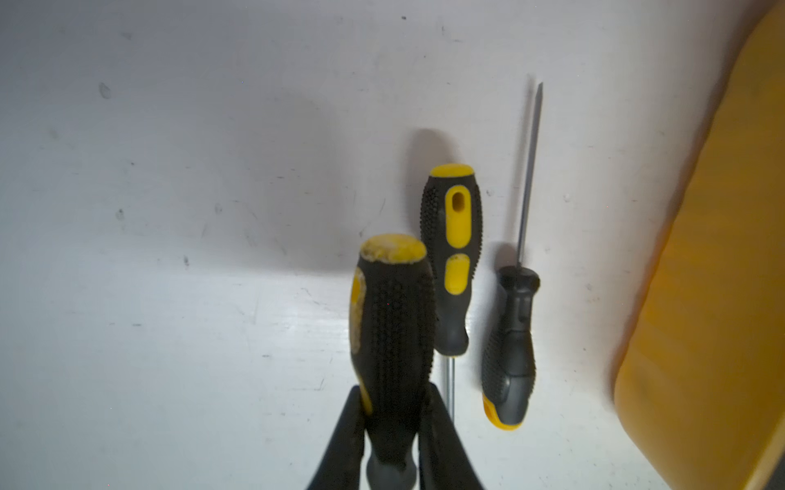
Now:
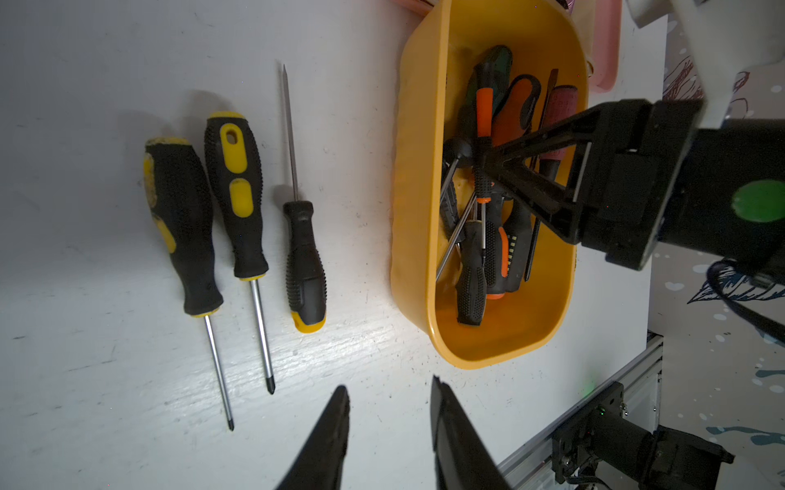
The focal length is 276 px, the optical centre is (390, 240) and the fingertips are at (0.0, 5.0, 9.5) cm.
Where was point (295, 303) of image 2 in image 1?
[494, 395]
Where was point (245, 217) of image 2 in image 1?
[456, 294]
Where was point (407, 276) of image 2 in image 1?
[663, 404]
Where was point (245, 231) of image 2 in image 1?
[453, 306]
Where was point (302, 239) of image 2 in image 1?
[517, 323]
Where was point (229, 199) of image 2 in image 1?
[443, 275]
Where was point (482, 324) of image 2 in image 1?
out of view
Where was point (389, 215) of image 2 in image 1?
[636, 292]
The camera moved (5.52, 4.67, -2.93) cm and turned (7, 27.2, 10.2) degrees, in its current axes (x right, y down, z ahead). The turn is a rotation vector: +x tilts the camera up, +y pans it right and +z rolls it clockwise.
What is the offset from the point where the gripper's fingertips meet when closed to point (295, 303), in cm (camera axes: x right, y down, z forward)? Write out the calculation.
Match in image 1: (494, 395)
Lens distortion: small
Corrected for the turn = (494, 395) rotated by (-7, -27.2, -10.2) degrees = (389, 418)
Parallax in y = 418 − 303 = 115 px
Pixels from centre = 418 − 240 = 178 px
Depth = (focal length × move down − pixels from centre × move ahead) ÷ parallax = (276 × 4.67 − 178 × (-2.93)) ÷ 115 = (1288.92 − (-521.54)) ÷ 115 = 1810.46 ÷ 115 = 15.7 cm
Right of the camera ≈ -5.4 cm
Down from the camera ≈ 3.4 cm
From the fingertips = (right, down, depth) − fingertips = (-5.4, 3.4, 15.7) − (0.0, 5.0, 9.5) = (-5.4, -1.6, 6.2) cm
Between the fingers? no
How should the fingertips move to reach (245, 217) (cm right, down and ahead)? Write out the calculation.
Match in image 1: (456, 294)
Lens distortion: small
Corrected for the turn = (456, 294) rotated by (-7, -27.2, -10.2) degrees = (335, 329)
Parallax in y = 329 − 217 = 112 px
Pixels from centre = 329 − 240 = 89 px
Depth = (focal length × move down − pixels from centre × move ahead) ÷ parallax = (276 × 4.67 − 89 × (-2.93)) ÷ 112 = (1288.92 − (-260.77)) ÷ 112 = 1549.69 ÷ 112 = 13.8 cm
Right of the camera = (x − centre x) × depth ÷ focal length = (245 − 390) × 13.8 ÷ 276 = -7.2 cm
Down from the camera = (y − centre y) × depth ÷ focal length = (217 − 240) × 13.8 ÷ 276 = -1.2 cm
From the fingertips = (right, down, depth) − fingertips = (-7.2, -1.2, 13.8) − (0.0, 5.0, 9.5) = (-7.2, -6.2, 4.3) cm
Between the fingers? no
